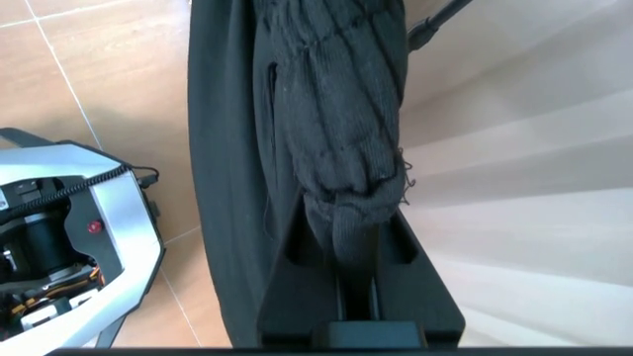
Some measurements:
<question>Estimate the distance between the camera and the spot at pixel (x=167, y=221). Use cm.</question>
<answer>I'd estimate 107.0 centimetres.</answer>
<question>Of the spot at pixel (x=74, y=94) and the spot at pixel (x=22, y=223), which lies nearer to the camera?</question>
<answer>The spot at pixel (x=22, y=223) is in front.</answer>
<question>does the spot at pixel (x=95, y=207) sit closer to the lens than the spot at pixel (x=174, y=97) does
True or false?</question>
<answer>True</answer>
<question>Taking 200 centimetres as the threshold, is the spot at pixel (x=176, y=83) beyond it from the camera? True or false?</question>
<answer>False</answer>
<question>Let me know the depth of the spot at pixel (x=39, y=25). Use cm.</question>
<answer>It's 98.2 centimetres away.</answer>
<question>Straight-line distance, the spot at pixel (x=95, y=207) to the spot at pixel (x=174, y=97), in cm?</question>
<answer>48.4 centimetres or so.</answer>
<question>How far is the spot at pixel (x=176, y=83) to the spot at pixel (x=167, y=221), in cm?</question>
<answer>About 48.0 centimetres, straight-line.</answer>
